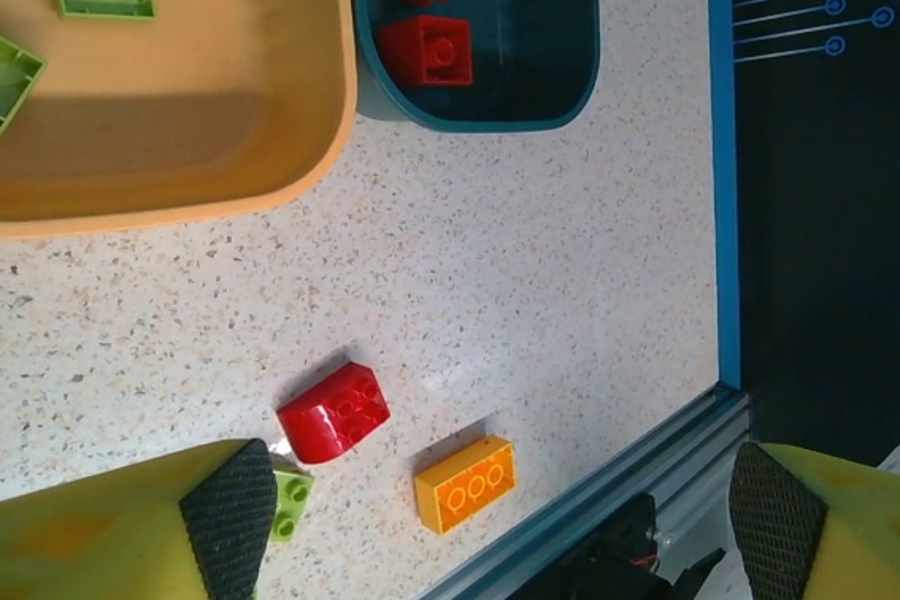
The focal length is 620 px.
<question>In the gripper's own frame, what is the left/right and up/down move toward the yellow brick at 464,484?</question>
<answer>To center the yellow brick at 464,484 on the tool axis, the gripper moves 0.9 in to the left and 8.6 in down.</answer>
